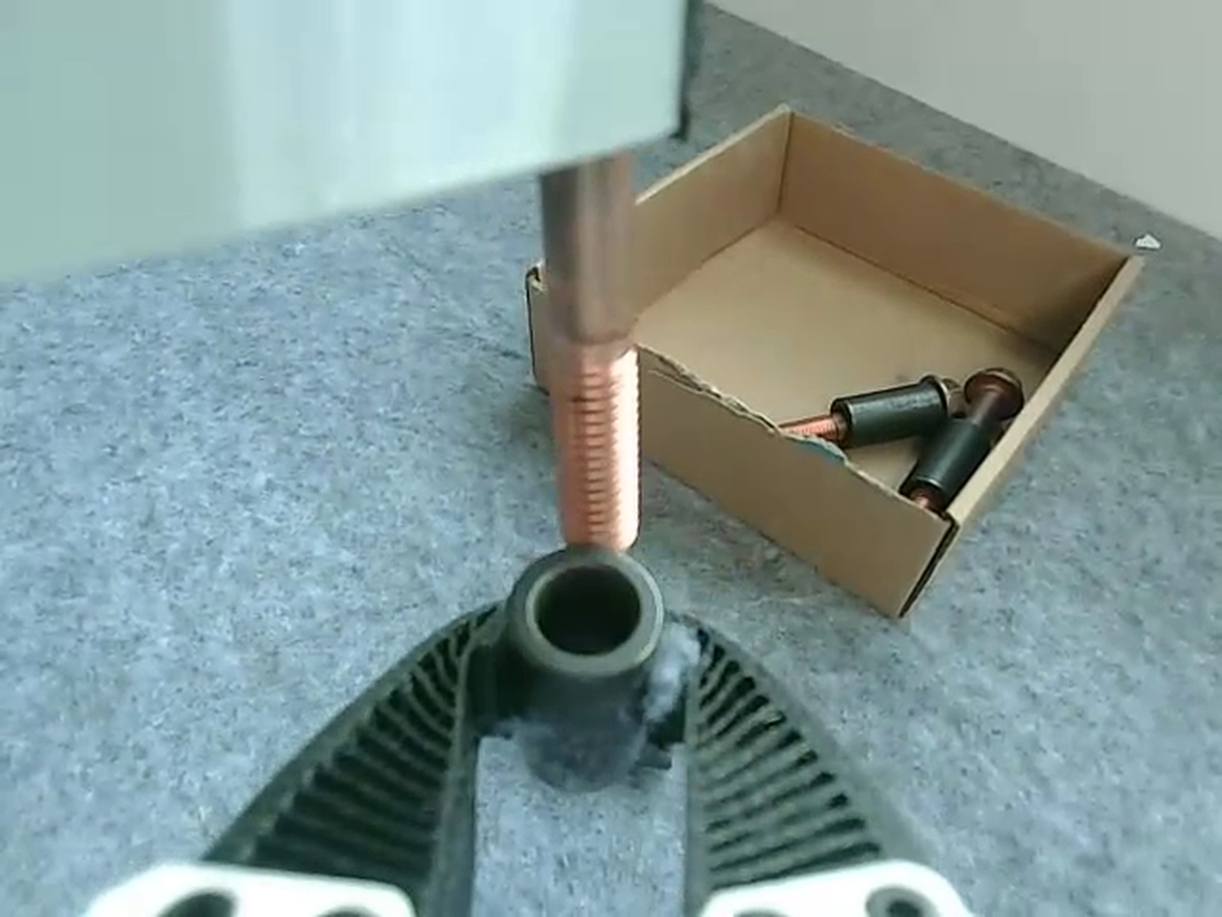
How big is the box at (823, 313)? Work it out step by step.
Actual span ~ 15.0 cm
Endpoints: (642, 195), (1024, 445)
Apparent span = sqrt((1024 - 642)**2 + (445 - 195)**2) = 457 px
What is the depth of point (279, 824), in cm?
8.1
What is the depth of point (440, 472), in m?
0.282
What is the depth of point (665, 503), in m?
0.278
